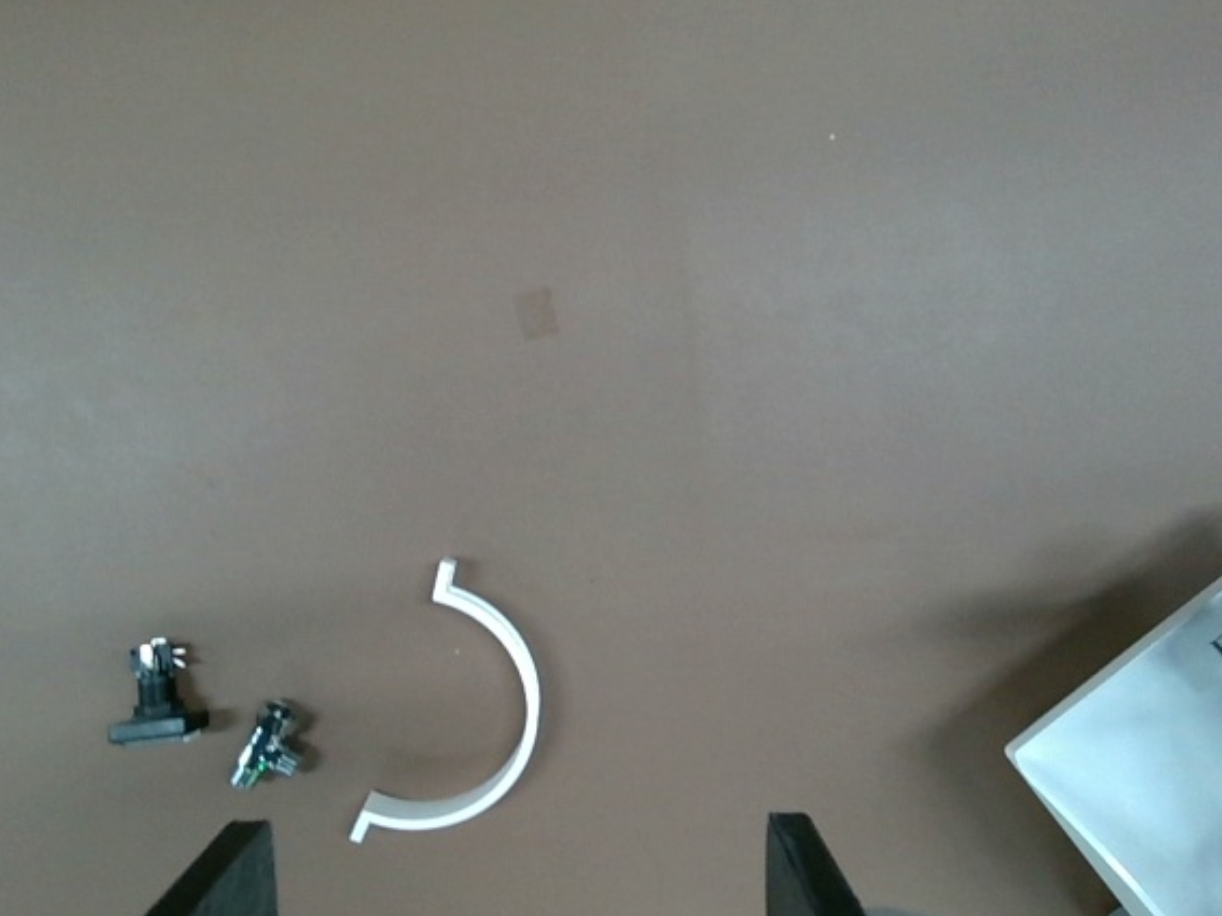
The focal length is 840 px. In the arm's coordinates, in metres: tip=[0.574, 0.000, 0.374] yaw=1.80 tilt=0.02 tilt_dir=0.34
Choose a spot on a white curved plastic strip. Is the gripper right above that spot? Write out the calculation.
White curved plastic strip: at (533, 701)
Where the gripper would land: (561, 554)
Gap right in the picture: about -0.019 m
Gap up in the picture: about -0.092 m
Picture right, in the arm's axes = (cos(yaw), sin(yaw)) = (cos(1.80), sin(1.80)) = (-0.227, 0.974)
Picture up, in the arm's axes = (-sin(yaw), cos(yaw)) = (-0.974, -0.227)
Move = gap right * picture right + gap up * picture up = -0.019 * (-0.227, 0.974) + (-0.092) * (-0.974, -0.227) = (0.094, 0.002) m
Goal = tip + move = (0.574, 0.000) + (0.094, 0.002) = (0.668, 0.002) m
Length of the move = sqrt(0.094^2 + 0.002^2) = 0.094 m
Lined up (within 0.02 m)? 0.094 >= 0.02, so no
